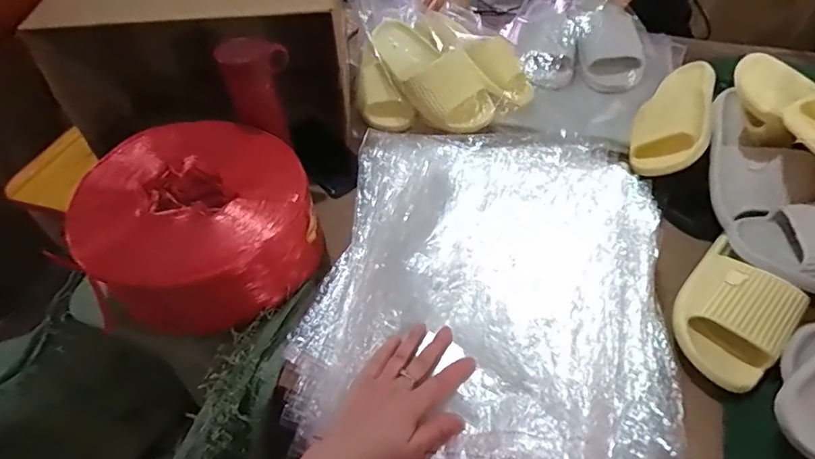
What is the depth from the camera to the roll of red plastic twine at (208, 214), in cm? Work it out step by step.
Opposite edges: (65, 236), (323, 236)
Physical span across the line of sight ≈ 32.5 cm
Span in the image = 323 - 65 = 258 px
Focal length ≈ 480 px
Depth = focal length · physical span / span in the image = 480 · 32.5 / 258 = 60.5 cm
